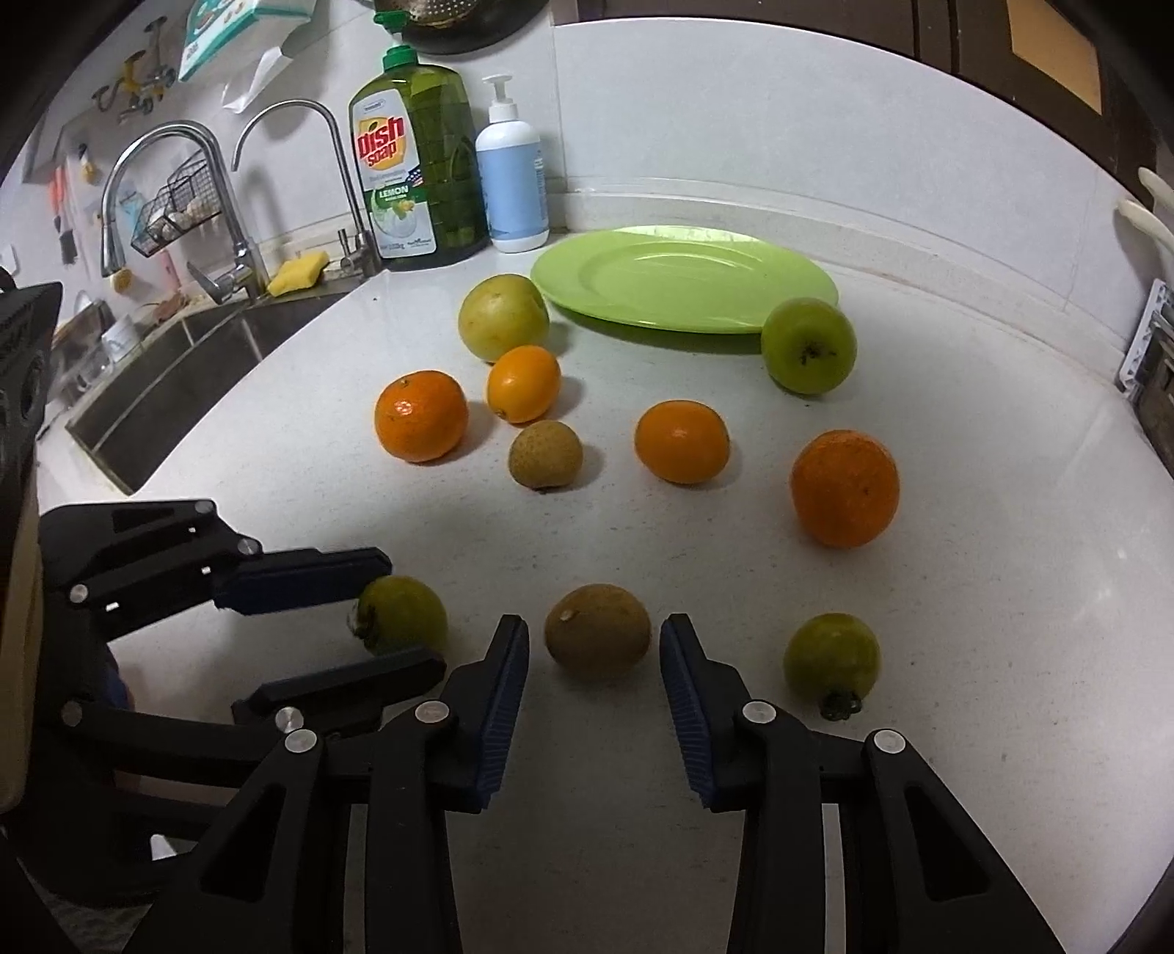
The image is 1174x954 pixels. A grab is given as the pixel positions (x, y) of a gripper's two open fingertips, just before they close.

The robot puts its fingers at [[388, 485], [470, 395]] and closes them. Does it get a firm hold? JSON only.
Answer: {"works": true}

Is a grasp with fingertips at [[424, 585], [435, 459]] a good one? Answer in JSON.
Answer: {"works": false, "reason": "finger_hits_object"}

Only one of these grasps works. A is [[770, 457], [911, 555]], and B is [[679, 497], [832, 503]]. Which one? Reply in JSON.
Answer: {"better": "A", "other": "finger_hits_object"}

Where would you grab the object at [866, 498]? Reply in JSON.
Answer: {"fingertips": [[763, 473], [904, 552]]}

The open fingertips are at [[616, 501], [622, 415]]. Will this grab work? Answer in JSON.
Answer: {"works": false, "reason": "slips"}

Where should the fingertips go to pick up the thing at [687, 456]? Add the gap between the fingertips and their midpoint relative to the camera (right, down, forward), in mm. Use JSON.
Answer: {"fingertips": [[646, 405], [722, 535]], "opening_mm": 76, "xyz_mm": [34, -17, 174]}

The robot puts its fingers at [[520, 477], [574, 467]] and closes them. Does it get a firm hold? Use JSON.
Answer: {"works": false, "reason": "too_narrow"}

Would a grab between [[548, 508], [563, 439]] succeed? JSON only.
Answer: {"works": true}

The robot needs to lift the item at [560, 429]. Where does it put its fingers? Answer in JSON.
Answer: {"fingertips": [[495, 477], [601, 467]]}

